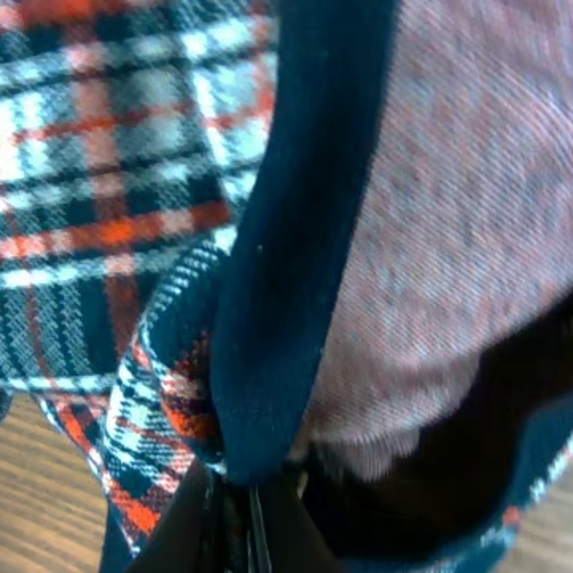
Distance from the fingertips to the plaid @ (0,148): 113 mm.
